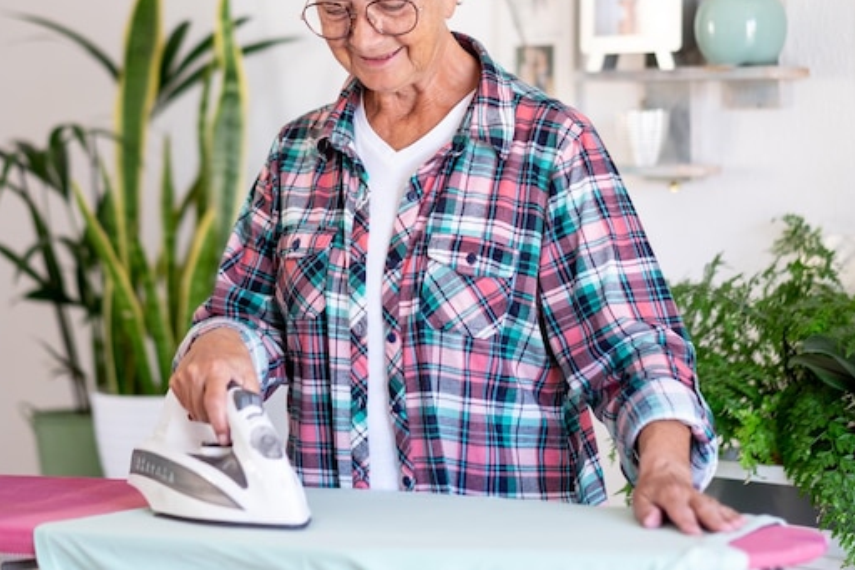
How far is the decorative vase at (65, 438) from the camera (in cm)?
389.1
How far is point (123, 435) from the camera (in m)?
3.660
